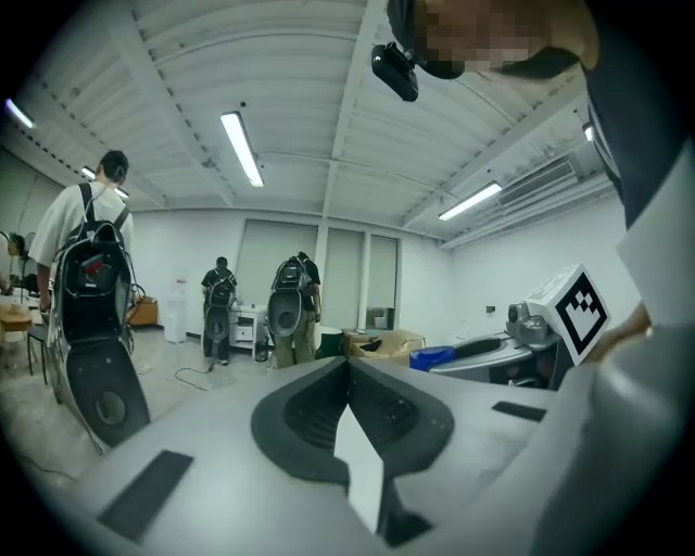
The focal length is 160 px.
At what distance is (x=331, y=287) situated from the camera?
3.565 meters

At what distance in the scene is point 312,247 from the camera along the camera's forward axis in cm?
359.0

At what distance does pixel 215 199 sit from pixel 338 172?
282.6 cm

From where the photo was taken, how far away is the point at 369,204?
3274mm

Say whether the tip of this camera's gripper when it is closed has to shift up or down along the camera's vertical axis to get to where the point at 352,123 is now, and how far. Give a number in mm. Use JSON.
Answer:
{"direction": "up", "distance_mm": 1803}

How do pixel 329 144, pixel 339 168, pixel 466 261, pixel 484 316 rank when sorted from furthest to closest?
pixel 466 261 → pixel 484 316 → pixel 339 168 → pixel 329 144

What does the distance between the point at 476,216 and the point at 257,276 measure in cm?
492.9

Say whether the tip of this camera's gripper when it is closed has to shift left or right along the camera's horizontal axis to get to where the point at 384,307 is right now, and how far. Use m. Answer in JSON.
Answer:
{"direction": "right", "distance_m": 0.837}

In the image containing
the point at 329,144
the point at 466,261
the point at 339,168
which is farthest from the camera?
the point at 466,261

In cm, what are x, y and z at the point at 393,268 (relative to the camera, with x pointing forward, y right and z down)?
(391.8, 109.4, -17.2)

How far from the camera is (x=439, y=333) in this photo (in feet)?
12.434

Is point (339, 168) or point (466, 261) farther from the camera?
point (466, 261)

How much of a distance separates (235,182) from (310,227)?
1.819m

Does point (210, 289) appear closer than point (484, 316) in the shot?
Yes

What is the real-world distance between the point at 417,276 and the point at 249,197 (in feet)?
14.073

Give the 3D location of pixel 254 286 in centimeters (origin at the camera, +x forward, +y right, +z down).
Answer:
(320.4, -199.7, 22.1)

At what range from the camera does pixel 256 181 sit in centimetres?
203.6

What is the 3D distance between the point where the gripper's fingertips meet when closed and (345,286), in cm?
352.7

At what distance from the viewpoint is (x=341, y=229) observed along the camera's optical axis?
3747 millimetres

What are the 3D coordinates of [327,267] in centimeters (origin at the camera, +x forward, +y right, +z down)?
(360.2, -47.3, -18.0)

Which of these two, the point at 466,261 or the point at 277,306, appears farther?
the point at 466,261

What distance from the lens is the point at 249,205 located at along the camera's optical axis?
303.7 centimetres

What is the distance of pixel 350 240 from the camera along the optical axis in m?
3.801

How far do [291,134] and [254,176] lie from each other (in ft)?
2.537

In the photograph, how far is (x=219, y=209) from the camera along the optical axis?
3.091 metres

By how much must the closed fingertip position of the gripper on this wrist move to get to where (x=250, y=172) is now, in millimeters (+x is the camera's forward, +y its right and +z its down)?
(1702, -1342, -1462)

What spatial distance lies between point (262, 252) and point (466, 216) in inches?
179.84
